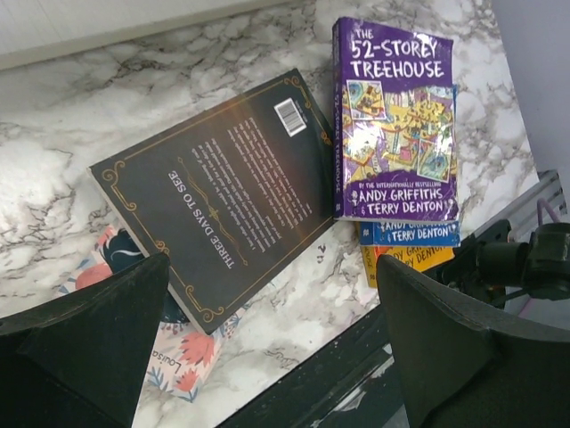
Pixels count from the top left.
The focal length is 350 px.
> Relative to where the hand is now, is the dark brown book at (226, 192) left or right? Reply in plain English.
Aligning the TCP with the dark brown book at (226, 192) requires a shift to the left.
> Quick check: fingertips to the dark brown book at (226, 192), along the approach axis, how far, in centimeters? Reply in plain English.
The axial distance from the jaws to the dark brown book at (226, 192) is 11.6 cm.
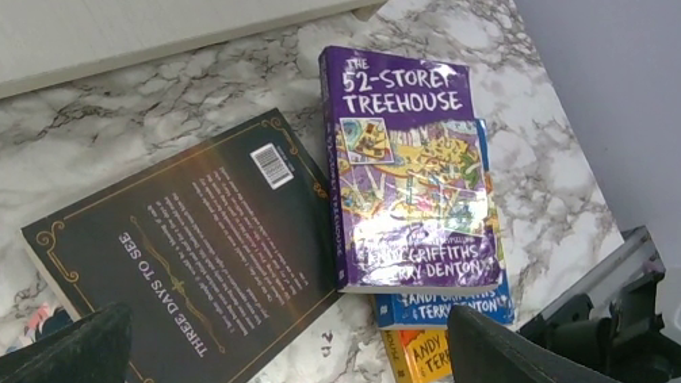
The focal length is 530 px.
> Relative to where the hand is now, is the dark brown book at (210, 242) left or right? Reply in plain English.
Aligning the TCP with the dark brown book at (210, 242) requires a shift to the left.
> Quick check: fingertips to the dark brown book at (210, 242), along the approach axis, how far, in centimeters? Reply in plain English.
The axial distance from the jaws to the dark brown book at (210, 242) is 14.3 cm.
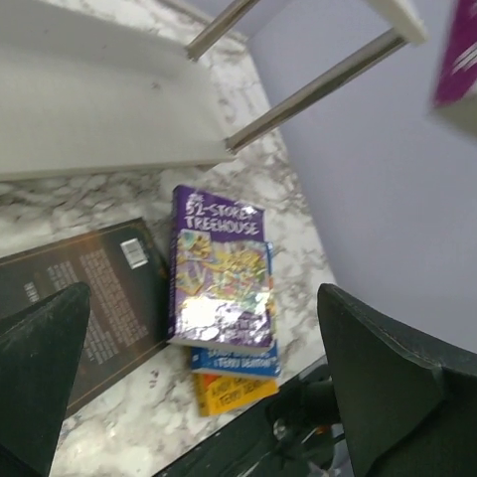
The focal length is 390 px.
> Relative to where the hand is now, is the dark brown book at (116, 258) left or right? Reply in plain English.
Aligning the TCP with the dark brown book at (116, 258) requires a shift to the left.
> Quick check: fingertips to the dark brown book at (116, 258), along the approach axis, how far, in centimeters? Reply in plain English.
The axial distance from the jaws to the dark brown book at (116, 258) is 17.4 cm.
